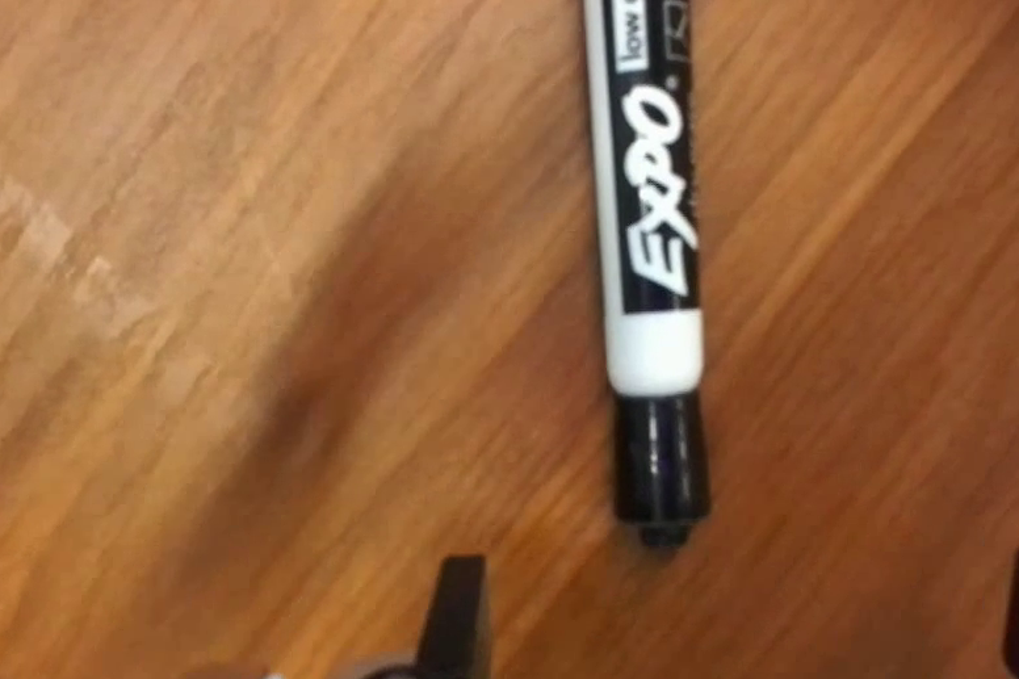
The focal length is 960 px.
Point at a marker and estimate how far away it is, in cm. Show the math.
Location: (665, 214)
Opposite edges: (602, 274), (697, 270)
Apparent size = sqrt((697 - 602)^2 + (274 - 270)^2) = 95 px
Physical size: about 1.6 cm
Depth = focal length * physical size / apparent size = 960 * 1.6 / 95 = 16.2 cm
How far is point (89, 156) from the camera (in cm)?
16.4
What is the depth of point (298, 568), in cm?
18.1
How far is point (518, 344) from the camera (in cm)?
17.7
